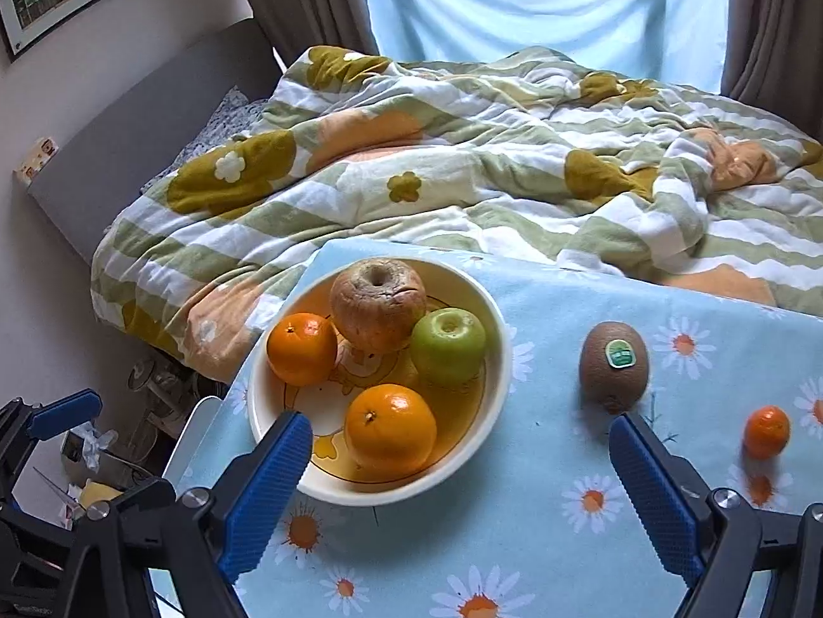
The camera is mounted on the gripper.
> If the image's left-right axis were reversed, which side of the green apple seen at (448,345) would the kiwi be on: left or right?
left
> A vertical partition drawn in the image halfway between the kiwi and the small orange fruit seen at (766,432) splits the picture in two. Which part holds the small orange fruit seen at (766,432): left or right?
right
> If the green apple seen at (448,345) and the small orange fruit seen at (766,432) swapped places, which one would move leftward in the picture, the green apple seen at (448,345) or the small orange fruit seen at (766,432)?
the small orange fruit
